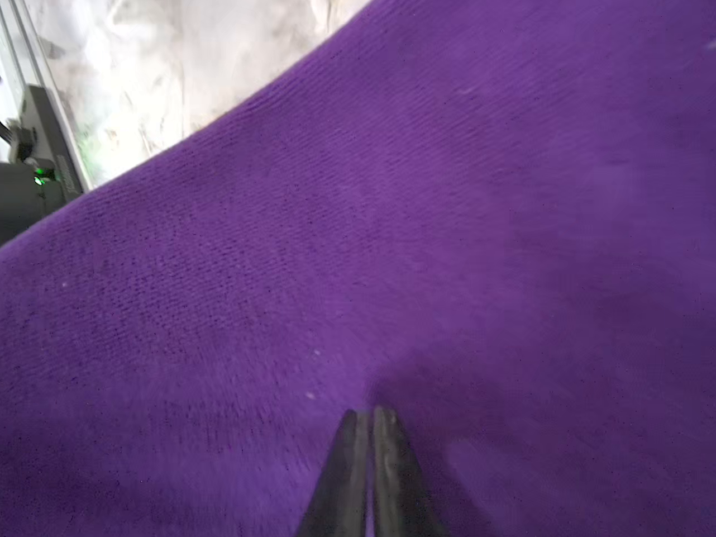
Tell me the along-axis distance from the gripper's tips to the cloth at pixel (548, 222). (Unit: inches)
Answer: Looks like 0.3 inches.
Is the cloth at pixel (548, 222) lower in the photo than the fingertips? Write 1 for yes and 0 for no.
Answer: 0.
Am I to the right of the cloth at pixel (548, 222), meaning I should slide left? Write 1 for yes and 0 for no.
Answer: 0
